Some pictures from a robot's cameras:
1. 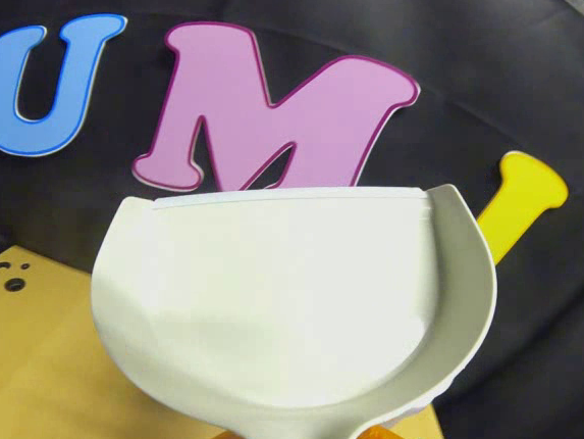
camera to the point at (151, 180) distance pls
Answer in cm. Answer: It's 44.8 cm away.
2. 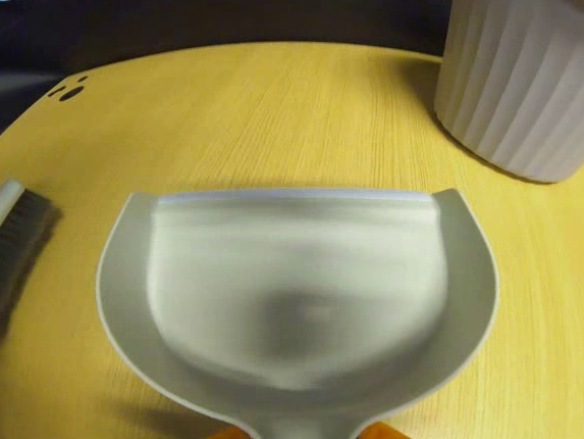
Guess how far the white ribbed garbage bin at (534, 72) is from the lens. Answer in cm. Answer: It's about 17.9 cm away.
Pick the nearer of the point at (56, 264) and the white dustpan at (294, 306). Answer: The white dustpan at (294, 306), it seems.
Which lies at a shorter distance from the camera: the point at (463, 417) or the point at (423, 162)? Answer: the point at (463, 417)
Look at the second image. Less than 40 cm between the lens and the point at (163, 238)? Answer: Yes
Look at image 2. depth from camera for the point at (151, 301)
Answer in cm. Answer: 17.0 cm from the camera.
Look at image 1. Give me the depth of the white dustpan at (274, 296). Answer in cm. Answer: Maybe 16.9 cm.
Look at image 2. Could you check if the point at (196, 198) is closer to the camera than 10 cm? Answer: No
